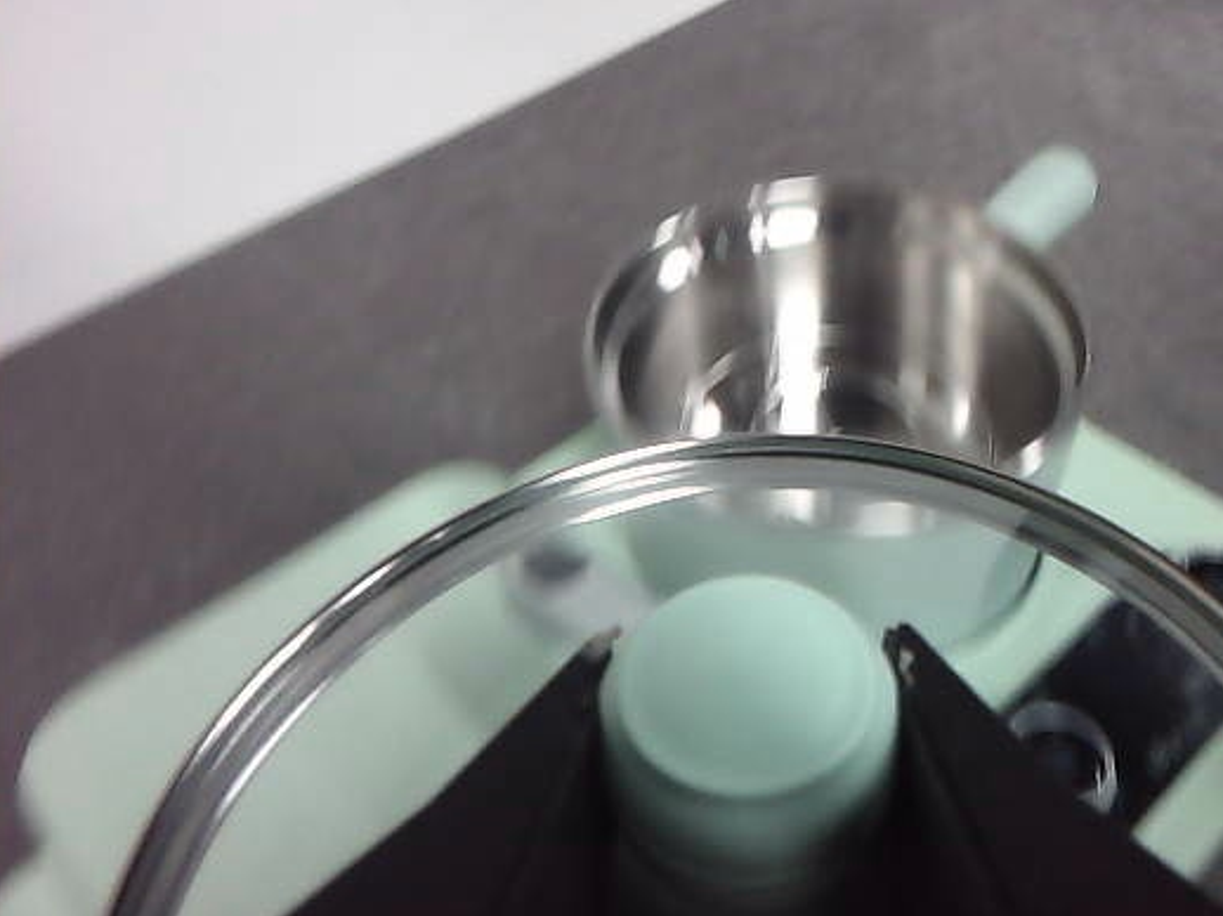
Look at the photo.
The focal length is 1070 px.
width of the mint-green knob?
A: 0.045 m
B: 0.080 m
C: 0.026 m
Answer:
C
Which one is closer to the lens, the mint-green knob or the lid at column 1148, row 695, in this image?
A: the mint-green knob
B: the lid
Answer:
A
